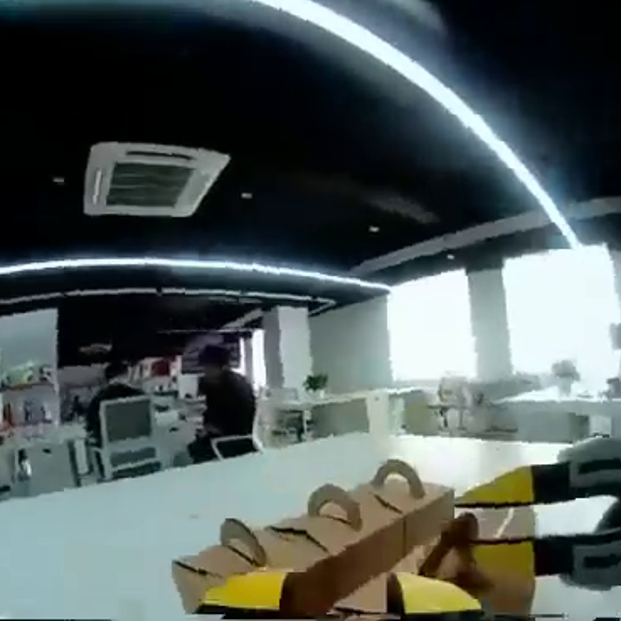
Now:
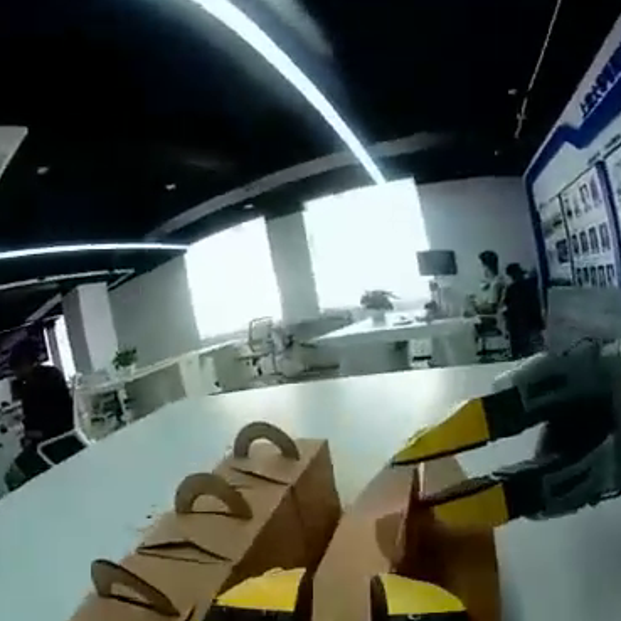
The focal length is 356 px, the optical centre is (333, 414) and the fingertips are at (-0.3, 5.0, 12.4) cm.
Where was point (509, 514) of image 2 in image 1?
[536, 569]
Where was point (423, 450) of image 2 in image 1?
[475, 498]
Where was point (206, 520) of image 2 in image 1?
[326, 522]
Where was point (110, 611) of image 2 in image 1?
[223, 556]
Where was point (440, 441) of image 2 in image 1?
[492, 492]
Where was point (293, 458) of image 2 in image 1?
[417, 496]
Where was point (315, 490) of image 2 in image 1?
[427, 526]
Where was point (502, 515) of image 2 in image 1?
[530, 568]
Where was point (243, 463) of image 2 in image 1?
[378, 490]
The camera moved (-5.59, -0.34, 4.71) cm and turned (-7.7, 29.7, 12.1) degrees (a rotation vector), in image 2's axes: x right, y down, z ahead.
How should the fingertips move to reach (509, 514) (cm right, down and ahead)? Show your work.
In image 1: (536, 569)
Lens distortion: too large to triangulate
Estimated depth ≈ 15.3 cm
Right of the camera ≈ 8.5 cm
Down from the camera ≈ 4.8 cm
Offset = (right, down, depth) - fingertips = (8.5, 4.8, 15.3) - (-0.3, 5.0, 12.4) = (8.8, -0.2, 2.9) cm
Is that point where the fingertips would close? no
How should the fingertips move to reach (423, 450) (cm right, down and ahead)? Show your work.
In image 1: (475, 498)
Lens distortion: too large to triangulate
Estimated depth ≈ 15.8 cm
Right of the camera = (x - centre x) * depth / focal length = (423 - 333) * 15.8 / 356 = 4.0 cm
Down from the camera = (y - centre y) * depth / focal length = (450 - 414) * 15.8 / 356 = 1.6 cm
Offset = (right, down, depth) - fingertips = (4.0, 1.6, 15.8) - (-0.3, 5.0, 12.4) = (4.3, -3.4, 3.4) cm
Is that point where the fingertips would close? no
